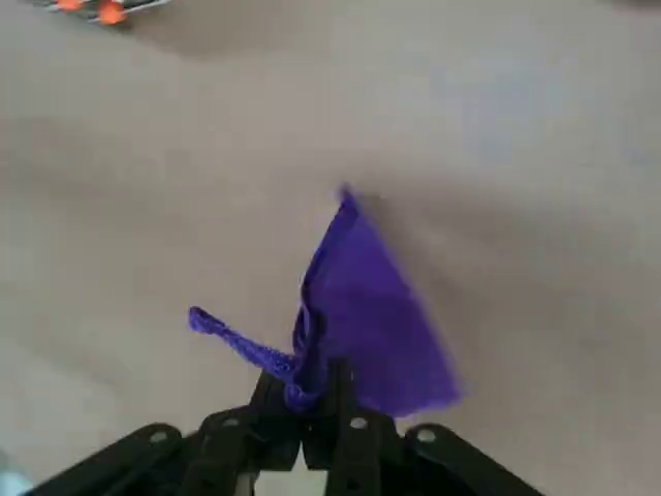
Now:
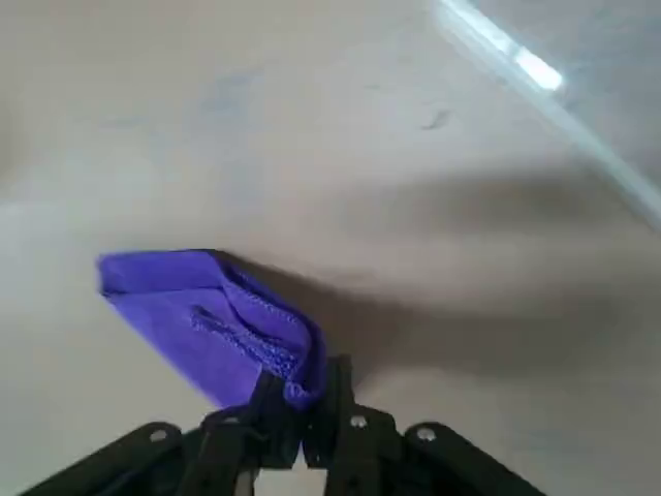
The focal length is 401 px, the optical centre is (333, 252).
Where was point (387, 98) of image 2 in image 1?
[609, 137]
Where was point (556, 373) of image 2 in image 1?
[614, 310]
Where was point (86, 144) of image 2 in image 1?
[374, 65]
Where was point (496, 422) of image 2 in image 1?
[568, 327]
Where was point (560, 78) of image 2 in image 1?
out of view
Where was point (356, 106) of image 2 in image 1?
[589, 133]
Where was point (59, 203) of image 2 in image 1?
[322, 94]
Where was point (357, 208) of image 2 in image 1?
[556, 189]
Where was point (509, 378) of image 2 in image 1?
[589, 306]
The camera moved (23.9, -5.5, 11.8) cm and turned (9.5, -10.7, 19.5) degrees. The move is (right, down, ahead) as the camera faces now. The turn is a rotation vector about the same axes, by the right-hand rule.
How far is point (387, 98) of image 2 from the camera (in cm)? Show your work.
Match in image 1: (609, 137)
Lens distortion: small
Corrected for the turn = (609, 137) rotated by (-9.5, 10.7, -19.5) degrees = (663, 88)
Shift in x = 663 − 387 = 276 px
Pixels from centre = 663 − 333 = 330 px
Depth = (focal length × move right − pixels from centre × move ahead) / shift = (401 × 23.9 − 330 × 11.8) / 276 = (9583.9 − 3894) / 276 = 5689.9 / 276 = 20.6 cm
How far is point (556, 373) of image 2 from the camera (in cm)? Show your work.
Match in image 1: (614, 310)
Lens distortion: small
Corrected for the turn = (614, 310) rotated by (-9.5, 10.7, -19.5) degrees = (767, 263)
Shift in x = 767 − 556 = 211 px
Pixels from centre = 767 − 333 = 434 px
Depth = (focal length × move right − pixels from centre × move ahead) / shift = (401 × 23.9 − 434 × 11.8) / 211 = (9583.9 − 5121.2) / 211 = 4462.7 / 211 = 21.2 cm
